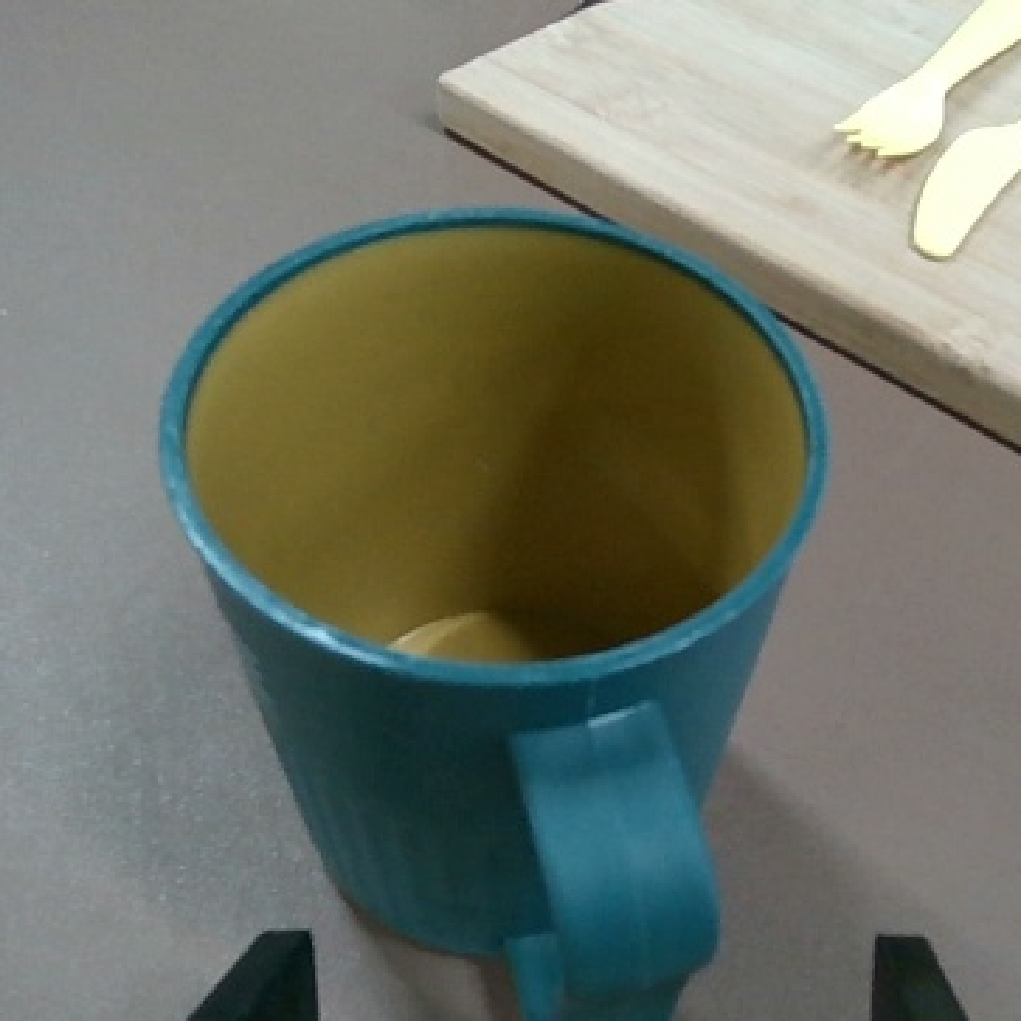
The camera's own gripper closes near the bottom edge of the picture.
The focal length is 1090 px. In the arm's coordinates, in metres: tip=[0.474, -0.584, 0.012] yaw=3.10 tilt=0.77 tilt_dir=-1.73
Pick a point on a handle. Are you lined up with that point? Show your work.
Handle: pixel (611, 895)
Spot straight below the gripper: (592, 1009)
Gap right in the picture ≈ -0.002 m
Gap up in the picture ≈ -0.008 m, ignoring height (the point only appears above the landing spot because of the viewpoint)
Picture right, in the arm's axes = (cos(yaw), sin(yaw)) = (cos(3.10), sin(3.10)) = (-0.999, 0.042)
Picture up, in the arm's axes = (-sin(yaw), cos(yaw)) = (-0.042, -0.999)
Move = gap right * picture right + gap up * picture up = -0.002 * (-0.999, 0.042) + (-0.008) * (-0.042, -0.999) = (0.002, 0.008) m
Goal = tip + move = (0.474, -0.584) + (0.002, 0.008) = (0.476, -0.576) m
Length of the move = sqrt(0.002^2 + 0.008^2) = 0.008 m
Lined up (within 0.02 m)? 0.008 < 0.02, so yes
